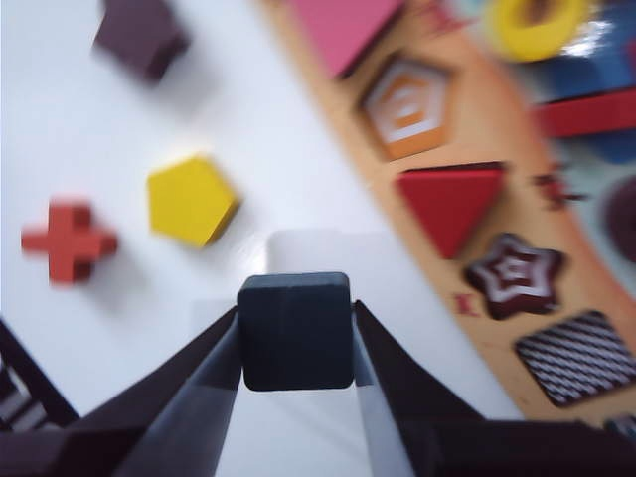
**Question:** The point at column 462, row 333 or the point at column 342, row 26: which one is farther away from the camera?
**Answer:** Farther: the point at column 462, row 333

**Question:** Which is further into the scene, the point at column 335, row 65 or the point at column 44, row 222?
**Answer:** The point at column 44, row 222 lies farther out.

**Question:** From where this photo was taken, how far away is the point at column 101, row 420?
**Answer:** 83 mm from the camera.

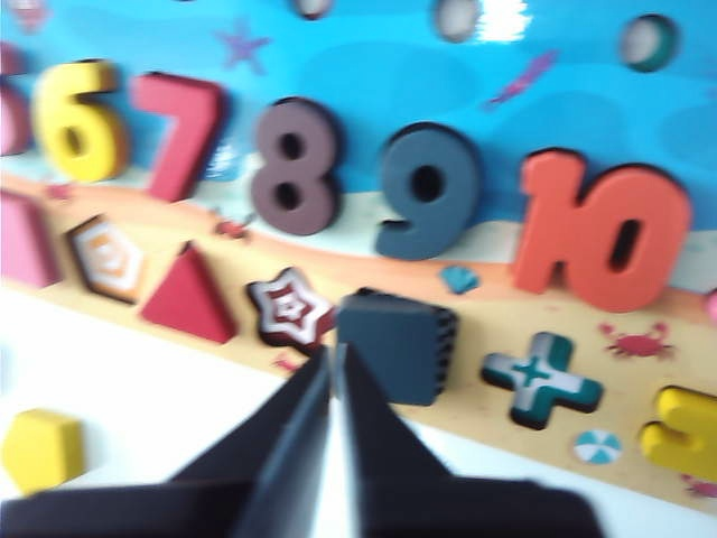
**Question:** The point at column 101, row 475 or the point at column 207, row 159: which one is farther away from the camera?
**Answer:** Farther: the point at column 101, row 475

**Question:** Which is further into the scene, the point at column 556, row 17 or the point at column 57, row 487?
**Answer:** The point at column 57, row 487 lies farther out.

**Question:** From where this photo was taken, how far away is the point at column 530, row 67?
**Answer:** 127 mm from the camera.

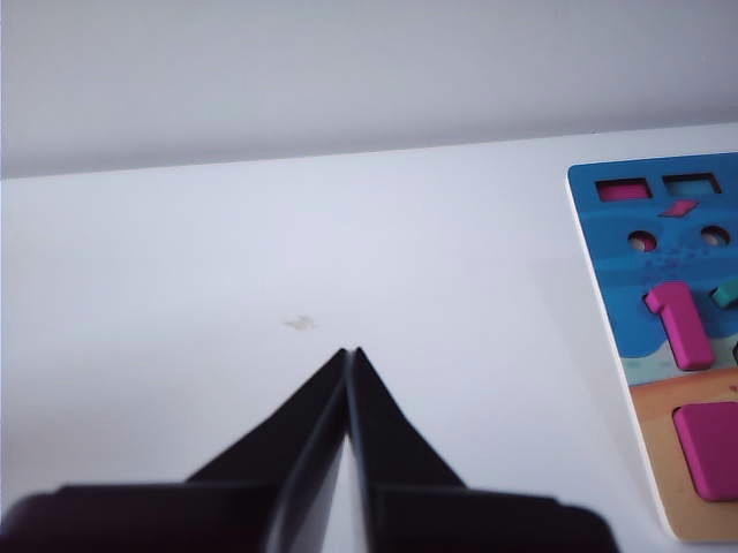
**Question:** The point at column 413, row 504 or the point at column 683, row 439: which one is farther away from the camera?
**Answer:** Farther: the point at column 683, row 439

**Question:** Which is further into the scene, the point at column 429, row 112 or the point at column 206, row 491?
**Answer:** The point at column 429, row 112 lies farther out.

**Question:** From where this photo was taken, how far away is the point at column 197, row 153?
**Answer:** 537 mm from the camera.

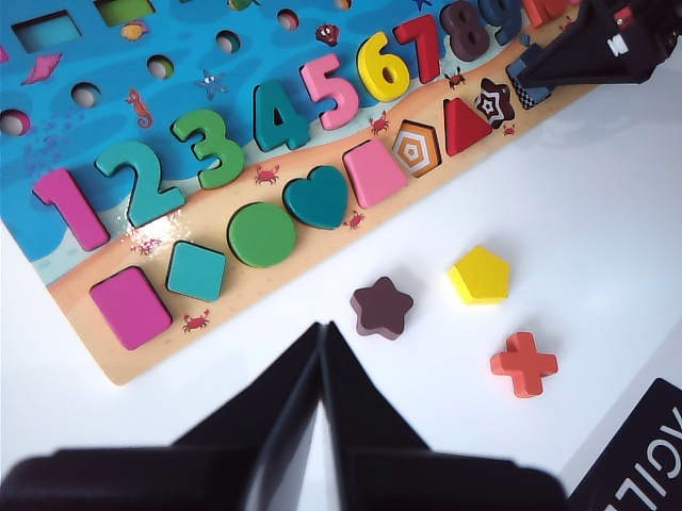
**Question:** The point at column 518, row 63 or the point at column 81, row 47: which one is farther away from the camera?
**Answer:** Farther: the point at column 518, row 63

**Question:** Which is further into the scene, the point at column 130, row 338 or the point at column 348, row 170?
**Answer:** The point at column 348, row 170 lies farther out.

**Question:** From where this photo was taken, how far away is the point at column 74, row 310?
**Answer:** 216 mm from the camera.

